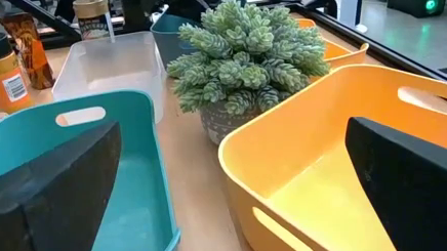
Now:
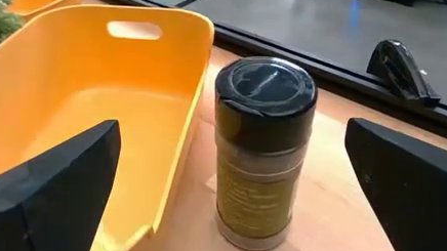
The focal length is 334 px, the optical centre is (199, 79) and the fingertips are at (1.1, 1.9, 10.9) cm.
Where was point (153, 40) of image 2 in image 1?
[446, 115]
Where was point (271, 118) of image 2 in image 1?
out of view
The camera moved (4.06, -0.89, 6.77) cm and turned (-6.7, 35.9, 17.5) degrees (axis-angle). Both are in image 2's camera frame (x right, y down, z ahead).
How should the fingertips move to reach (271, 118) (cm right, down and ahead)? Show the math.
Same point in image 1: out of view, so can't triangulate
Depth ≈ 12.5 cm
Right of the camera = (x − centre x) × depth / focal length = (271 − 199) × 12.5 / 334 = 2.7 cm
Down from the camera = (y − centre y) × depth / focal length = (118 − 79) × 12.5 / 334 = 1.5 cm
From the fingertips = (right, down, depth) − fingertips = (2.7, 1.5, 12.5) − (1.1, 1.9, 10.9) = (1.6, -0.4, 1.6) cm
If I closed now, would that point be between the fingertips? no
